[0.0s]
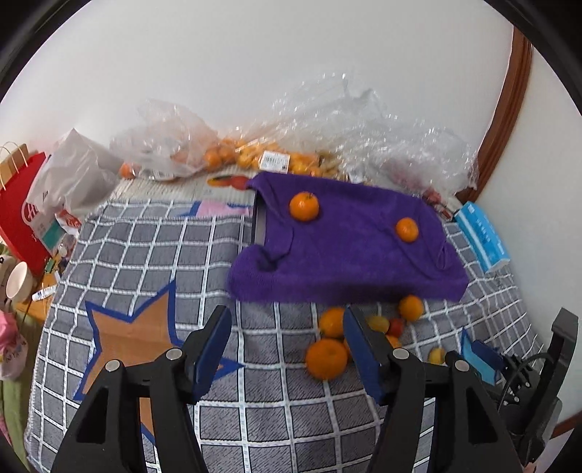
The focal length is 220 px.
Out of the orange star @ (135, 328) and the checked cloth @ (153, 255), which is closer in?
That's the orange star.

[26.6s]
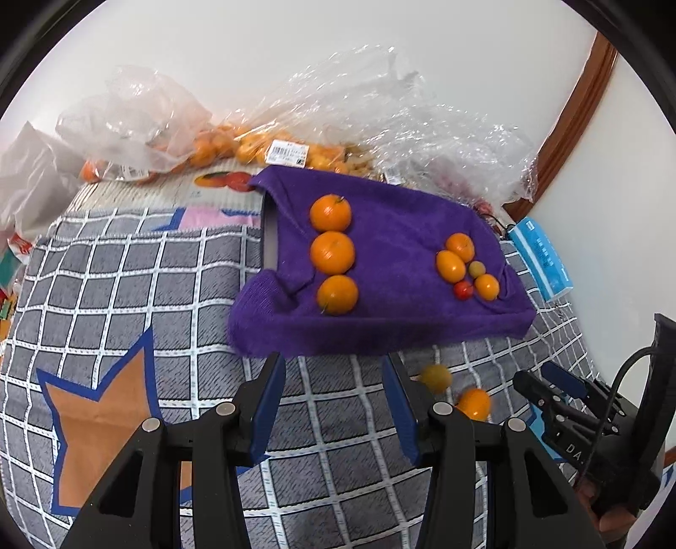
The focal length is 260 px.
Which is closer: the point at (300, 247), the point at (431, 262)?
I'd say the point at (300, 247).

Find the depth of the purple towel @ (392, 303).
Roughly 24.3 cm from the viewpoint.

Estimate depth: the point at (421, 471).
Roughly 15.8 cm from the viewpoint.

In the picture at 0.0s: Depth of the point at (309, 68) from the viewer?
33.5 cm from the camera.

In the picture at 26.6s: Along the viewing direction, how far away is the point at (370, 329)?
I'd say 18.6 cm.

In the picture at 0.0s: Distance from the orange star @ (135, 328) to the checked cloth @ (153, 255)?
Just about 10.2 cm.

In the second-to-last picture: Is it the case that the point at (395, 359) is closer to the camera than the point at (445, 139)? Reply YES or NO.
YES

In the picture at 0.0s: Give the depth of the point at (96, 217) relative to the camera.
I'd estimate 26.5 cm.

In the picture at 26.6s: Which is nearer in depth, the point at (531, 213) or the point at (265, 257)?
Going with the point at (265, 257).

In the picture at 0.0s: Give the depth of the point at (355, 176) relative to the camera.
Approximately 39.8 cm.

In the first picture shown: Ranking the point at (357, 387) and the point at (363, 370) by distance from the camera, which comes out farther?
The point at (357, 387) is more distant.

